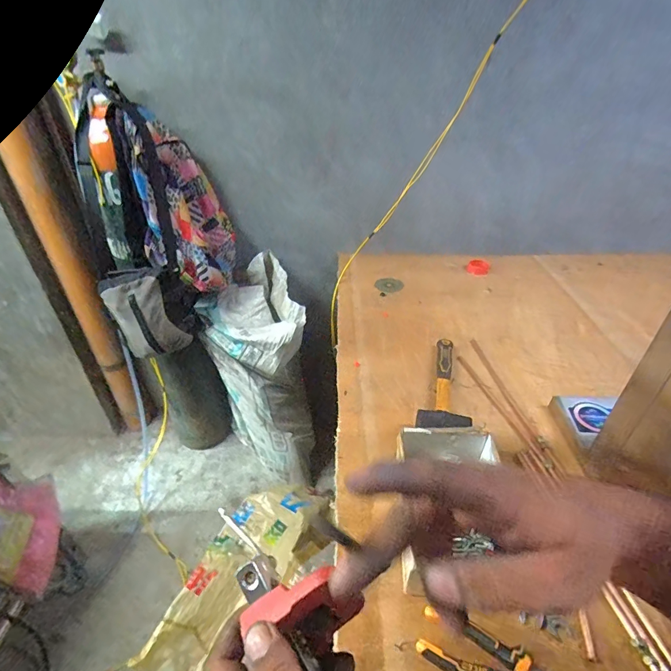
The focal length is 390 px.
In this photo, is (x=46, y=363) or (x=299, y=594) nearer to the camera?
(x=299, y=594)

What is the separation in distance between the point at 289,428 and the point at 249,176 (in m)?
0.869

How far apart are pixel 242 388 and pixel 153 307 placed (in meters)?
0.390

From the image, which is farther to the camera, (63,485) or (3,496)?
(63,485)

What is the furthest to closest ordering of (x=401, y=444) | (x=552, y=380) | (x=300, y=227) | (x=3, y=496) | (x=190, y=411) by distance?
(x=190, y=411)
(x=300, y=227)
(x=3, y=496)
(x=552, y=380)
(x=401, y=444)

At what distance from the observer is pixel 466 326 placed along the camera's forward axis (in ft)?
3.468

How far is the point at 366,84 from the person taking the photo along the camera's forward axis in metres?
1.084

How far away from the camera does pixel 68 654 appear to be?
109.2cm

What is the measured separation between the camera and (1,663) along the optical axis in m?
1.028

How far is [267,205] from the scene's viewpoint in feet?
4.260

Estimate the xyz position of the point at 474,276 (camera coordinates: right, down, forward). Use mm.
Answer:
(485, -206, 1353)

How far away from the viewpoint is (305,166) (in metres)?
1.195

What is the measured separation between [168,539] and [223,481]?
277 mm

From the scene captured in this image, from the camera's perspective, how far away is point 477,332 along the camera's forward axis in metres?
1.034

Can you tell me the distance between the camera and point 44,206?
116.9 cm

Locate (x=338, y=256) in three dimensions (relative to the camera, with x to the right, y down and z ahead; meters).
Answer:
(0.012, -0.292, 1.429)

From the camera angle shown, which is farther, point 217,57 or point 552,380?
point 217,57

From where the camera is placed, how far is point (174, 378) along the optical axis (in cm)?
144.8

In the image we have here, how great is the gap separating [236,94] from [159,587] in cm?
150.6

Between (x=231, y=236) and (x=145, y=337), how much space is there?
1.331 feet

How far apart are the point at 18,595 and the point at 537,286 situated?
1773mm

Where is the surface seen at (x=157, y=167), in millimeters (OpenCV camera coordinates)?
(-468, -444, 1023)

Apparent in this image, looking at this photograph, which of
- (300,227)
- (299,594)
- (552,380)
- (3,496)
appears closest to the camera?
(299,594)
